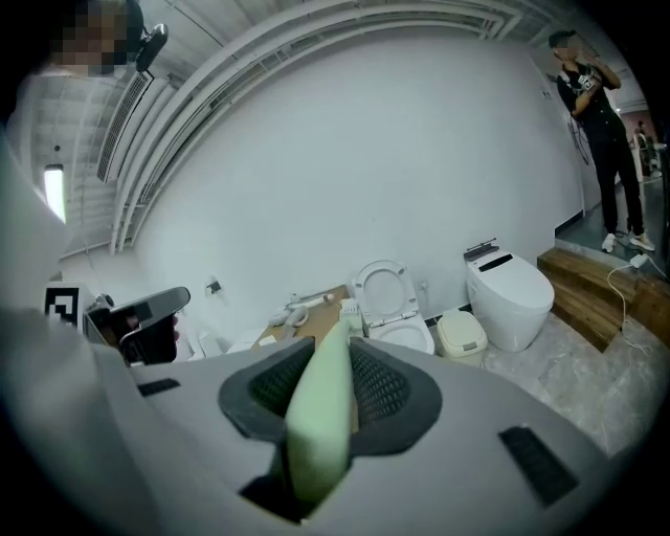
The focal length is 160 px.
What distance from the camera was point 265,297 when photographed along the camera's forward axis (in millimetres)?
1401

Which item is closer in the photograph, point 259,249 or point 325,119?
point 325,119

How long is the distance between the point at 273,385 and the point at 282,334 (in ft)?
3.090

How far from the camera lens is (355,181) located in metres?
1.022

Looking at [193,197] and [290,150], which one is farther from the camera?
[193,197]

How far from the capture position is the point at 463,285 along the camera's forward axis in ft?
3.537

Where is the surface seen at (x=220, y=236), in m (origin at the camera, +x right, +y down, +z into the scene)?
(-1.094, -0.264, 1.314)

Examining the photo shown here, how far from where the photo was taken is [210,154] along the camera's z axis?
1.106 metres

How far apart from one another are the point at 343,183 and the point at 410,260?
2.408 ft

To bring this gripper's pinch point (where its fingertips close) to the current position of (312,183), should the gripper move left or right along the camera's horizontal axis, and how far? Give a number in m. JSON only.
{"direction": "left", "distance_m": 0.153}

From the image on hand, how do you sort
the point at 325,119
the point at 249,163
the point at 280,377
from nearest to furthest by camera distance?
1. the point at 280,377
2. the point at 325,119
3. the point at 249,163

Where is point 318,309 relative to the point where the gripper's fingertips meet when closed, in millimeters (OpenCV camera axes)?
(-102, 261, 948)

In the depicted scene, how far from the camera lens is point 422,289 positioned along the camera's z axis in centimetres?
114.6

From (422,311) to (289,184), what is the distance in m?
1.465

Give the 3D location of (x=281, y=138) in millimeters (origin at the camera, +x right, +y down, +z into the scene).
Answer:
(-414, -966, 1002)

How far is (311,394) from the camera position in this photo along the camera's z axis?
0.070 m

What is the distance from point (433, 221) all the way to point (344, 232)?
25.62 inches

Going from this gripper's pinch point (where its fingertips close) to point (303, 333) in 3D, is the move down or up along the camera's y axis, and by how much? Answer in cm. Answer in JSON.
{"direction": "down", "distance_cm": 35.2}

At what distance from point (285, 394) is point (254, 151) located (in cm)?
153.1

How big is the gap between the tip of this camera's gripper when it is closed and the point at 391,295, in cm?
93.5

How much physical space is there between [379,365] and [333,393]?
0.029m

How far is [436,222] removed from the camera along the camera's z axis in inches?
39.39

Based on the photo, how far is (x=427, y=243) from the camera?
1.051 meters

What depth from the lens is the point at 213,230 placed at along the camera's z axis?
1.315 m

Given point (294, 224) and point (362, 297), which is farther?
point (294, 224)

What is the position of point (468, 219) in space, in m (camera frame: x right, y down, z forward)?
(0.994, -0.329, 0.947)

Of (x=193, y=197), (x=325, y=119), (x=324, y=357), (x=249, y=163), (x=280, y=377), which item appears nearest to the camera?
(x=280, y=377)
